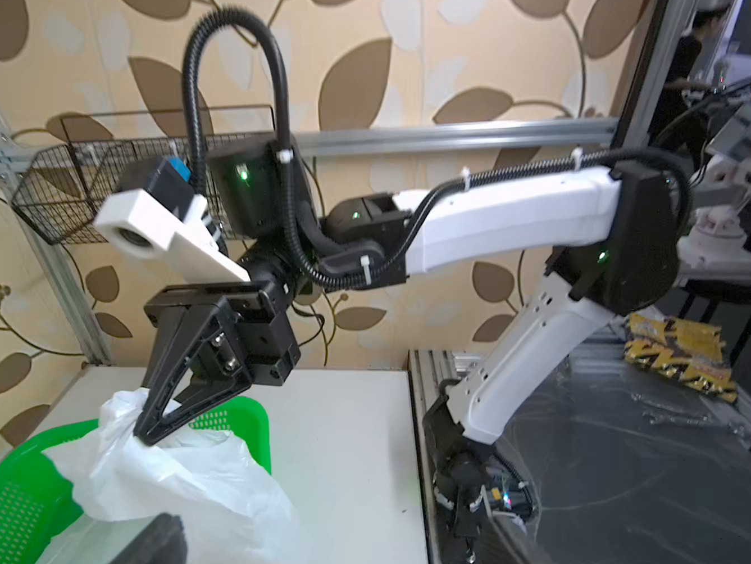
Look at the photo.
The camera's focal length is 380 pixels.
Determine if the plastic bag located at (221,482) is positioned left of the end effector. Yes
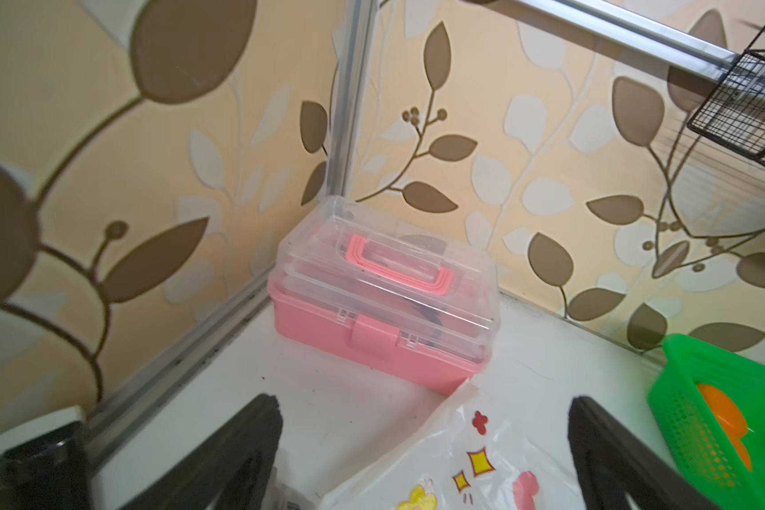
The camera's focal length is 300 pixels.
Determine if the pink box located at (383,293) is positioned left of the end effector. Yes
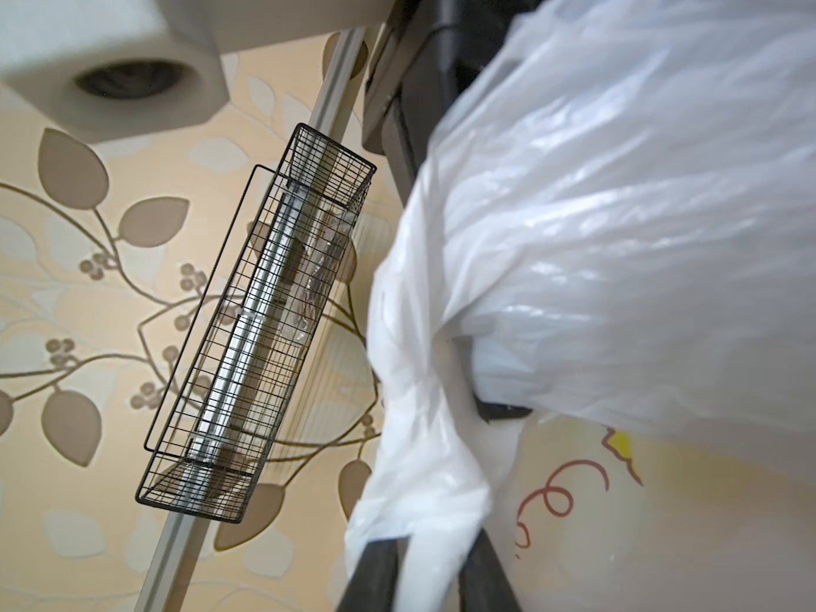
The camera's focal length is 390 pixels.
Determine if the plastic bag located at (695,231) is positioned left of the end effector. No
